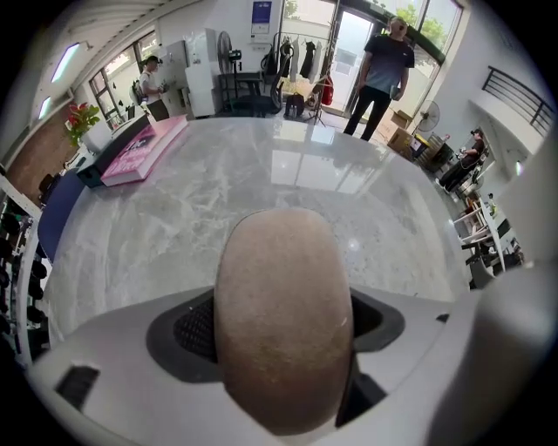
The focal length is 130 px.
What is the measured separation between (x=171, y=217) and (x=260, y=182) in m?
0.14

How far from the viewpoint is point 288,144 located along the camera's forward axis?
0.836 feet

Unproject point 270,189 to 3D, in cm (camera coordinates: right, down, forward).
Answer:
(-1.3, -4.9, 19.0)

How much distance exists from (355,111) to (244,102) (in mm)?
1391

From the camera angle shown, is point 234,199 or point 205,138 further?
point 205,138

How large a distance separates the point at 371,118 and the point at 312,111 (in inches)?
60.96

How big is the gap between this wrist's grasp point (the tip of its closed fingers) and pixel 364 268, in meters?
0.11

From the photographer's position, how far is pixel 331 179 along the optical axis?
0.22 m

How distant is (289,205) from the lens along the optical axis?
0.18 meters

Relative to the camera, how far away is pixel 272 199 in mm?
181

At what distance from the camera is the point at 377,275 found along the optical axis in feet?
0.47

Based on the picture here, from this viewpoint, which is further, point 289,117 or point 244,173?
point 289,117

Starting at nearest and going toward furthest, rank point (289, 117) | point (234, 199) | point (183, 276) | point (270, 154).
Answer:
point (183, 276) < point (234, 199) < point (270, 154) < point (289, 117)

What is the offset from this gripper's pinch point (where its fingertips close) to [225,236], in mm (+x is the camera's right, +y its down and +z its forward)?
(-73, -37, 41)

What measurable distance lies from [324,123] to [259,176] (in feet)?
9.55

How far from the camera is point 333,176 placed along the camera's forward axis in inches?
8.65

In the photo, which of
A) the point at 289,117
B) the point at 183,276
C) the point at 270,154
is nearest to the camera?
the point at 183,276

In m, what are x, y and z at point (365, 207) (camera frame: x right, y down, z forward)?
(0.142, -0.024, 0.194)

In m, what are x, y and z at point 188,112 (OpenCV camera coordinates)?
(-1.935, -2.349, 1.984)

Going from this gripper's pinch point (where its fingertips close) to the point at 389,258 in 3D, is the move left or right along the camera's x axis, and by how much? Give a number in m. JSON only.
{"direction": "right", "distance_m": 0.152}

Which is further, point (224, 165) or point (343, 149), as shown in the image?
point (343, 149)

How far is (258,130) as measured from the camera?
10.90 inches

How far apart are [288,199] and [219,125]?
297 millimetres

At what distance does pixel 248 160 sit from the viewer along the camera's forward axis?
0.712 feet

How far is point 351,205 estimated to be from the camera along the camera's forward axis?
193 millimetres

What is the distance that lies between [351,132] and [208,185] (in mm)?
2080
